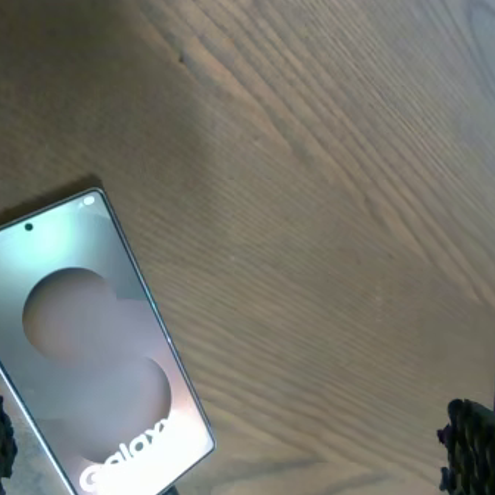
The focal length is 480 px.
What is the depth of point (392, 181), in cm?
38.6
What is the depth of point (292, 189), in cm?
32.1
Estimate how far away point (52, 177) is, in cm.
22.9
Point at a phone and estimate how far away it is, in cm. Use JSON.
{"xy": [46, 277], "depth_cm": 22.1}
